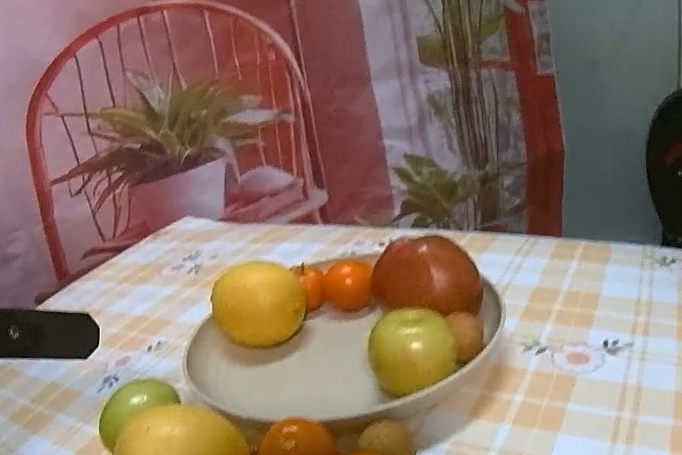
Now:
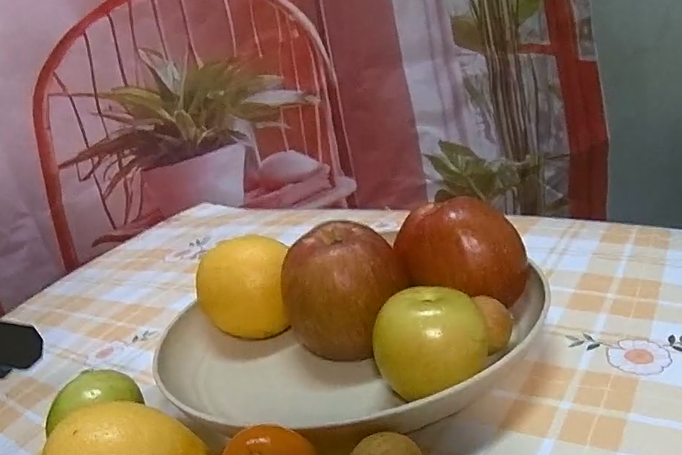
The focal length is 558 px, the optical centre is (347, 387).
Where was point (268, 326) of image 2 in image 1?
[275, 337]
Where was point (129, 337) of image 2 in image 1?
[143, 347]
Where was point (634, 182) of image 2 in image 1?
[589, 187]
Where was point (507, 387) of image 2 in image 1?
[473, 385]
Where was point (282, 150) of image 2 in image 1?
[259, 166]
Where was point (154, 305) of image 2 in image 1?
[162, 317]
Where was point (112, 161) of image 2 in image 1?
[101, 178]
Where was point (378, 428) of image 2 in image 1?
[378, 418]
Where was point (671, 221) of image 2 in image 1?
[623, 227]
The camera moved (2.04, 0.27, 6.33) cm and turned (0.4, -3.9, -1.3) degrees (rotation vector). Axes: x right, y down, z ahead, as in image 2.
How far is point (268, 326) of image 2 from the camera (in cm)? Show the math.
Match in image 1: (275, 337)
Lens distortion: small
Corrected for the turn = (275, 337) rotated by (-0.4, 3.9, 1.3) degrees = (314, 340)
Shift in x = 314 - 268 = 46 px
Pixels from centre = 314 - 347 = -33 px
Depth = (focal length * move right - pixels from centre * move ahead) / shift = (558 * 2.04 - (-33) * 6.33) / 46 = (1138.32 - (-208.89)) / 46 = 1347.21 / 46 = 29.3 cm
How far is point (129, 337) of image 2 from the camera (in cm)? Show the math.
Match in image 1: (143, 347)
Lens distortion: too large to triangulate
Depth by eye ~ 36.5 cm
